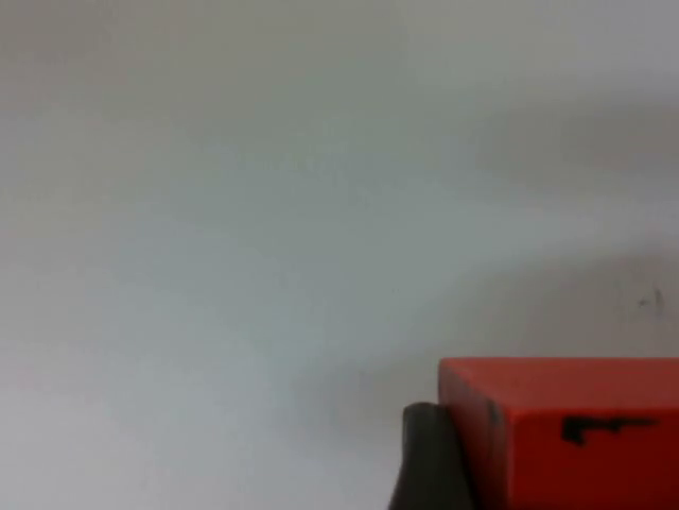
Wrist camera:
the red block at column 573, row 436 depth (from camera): 0.076 m
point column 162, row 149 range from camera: 0.195 m
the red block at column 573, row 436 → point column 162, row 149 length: 0.154 m
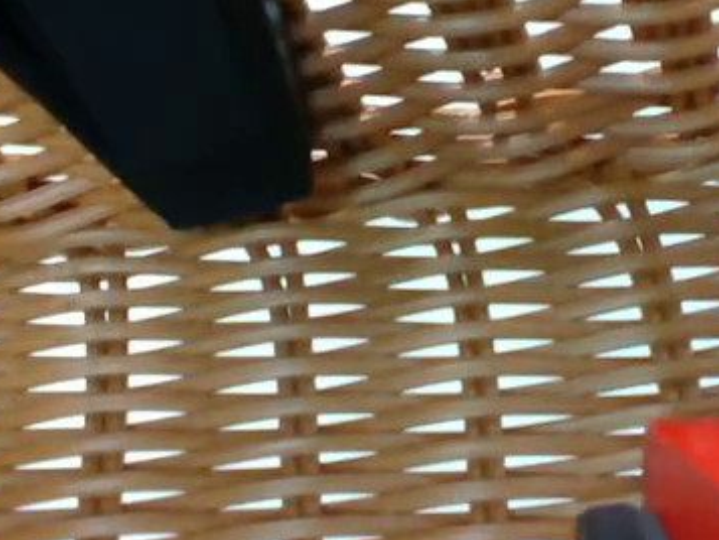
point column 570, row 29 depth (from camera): 0.153 m
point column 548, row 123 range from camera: 0.167 m
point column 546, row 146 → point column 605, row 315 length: 0.026 m
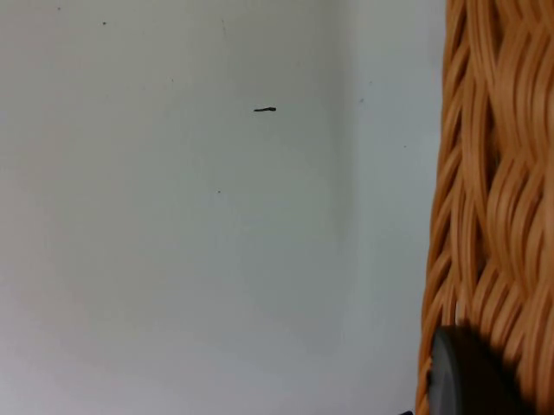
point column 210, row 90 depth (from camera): 0.308 m
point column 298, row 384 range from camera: 0.365 m
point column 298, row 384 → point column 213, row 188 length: 0.150 m
